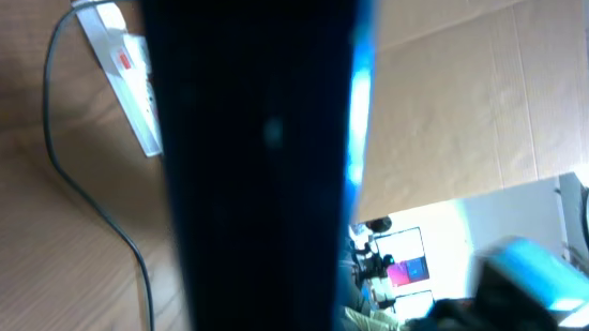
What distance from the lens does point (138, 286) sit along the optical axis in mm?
382

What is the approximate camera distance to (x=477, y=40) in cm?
76.8

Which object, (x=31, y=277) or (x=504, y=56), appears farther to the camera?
(x=504, y=56)

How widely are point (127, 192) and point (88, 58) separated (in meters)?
0.168

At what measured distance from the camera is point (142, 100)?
1.483 ft

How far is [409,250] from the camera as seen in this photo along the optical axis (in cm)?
270.1

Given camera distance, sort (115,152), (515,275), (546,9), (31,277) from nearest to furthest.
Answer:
1. (515,275)
2. (31,277)
3. (115,152)
4. (546,9)

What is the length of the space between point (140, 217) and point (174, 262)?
0.081 m

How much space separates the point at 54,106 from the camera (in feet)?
1.117

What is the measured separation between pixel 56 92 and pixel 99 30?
10.5 cm

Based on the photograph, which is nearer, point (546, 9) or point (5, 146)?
point (5, 146)

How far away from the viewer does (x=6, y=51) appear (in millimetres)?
307

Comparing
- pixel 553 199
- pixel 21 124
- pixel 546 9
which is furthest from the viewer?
pixel 553 199

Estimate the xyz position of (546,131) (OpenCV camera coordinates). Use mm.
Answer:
(582, -79, 812)

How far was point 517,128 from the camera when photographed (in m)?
0.819

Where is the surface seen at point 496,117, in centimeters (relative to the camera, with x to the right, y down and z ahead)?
(46.9, -11.2, 81.8)

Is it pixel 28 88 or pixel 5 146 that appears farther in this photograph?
pixel 28 88

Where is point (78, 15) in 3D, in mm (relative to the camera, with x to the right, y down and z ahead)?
(-262, -182, 412)

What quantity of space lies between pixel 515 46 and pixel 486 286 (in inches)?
30.71

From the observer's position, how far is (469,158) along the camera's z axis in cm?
85.8

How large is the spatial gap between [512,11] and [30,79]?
858mm

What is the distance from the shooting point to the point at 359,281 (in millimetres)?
2317

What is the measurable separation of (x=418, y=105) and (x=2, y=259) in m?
0.802
